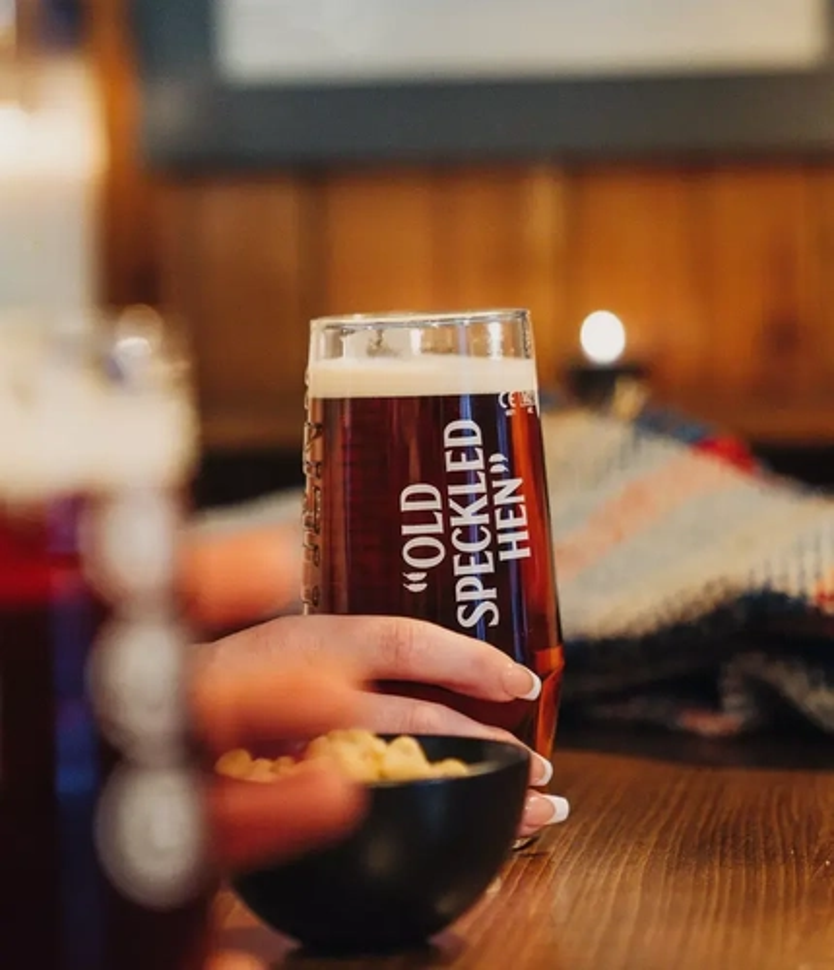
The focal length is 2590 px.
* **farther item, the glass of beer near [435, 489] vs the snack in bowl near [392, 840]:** glass of beer
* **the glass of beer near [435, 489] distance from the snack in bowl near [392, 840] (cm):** 17.4
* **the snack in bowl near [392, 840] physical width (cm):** 8.5
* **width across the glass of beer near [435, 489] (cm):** 8.0
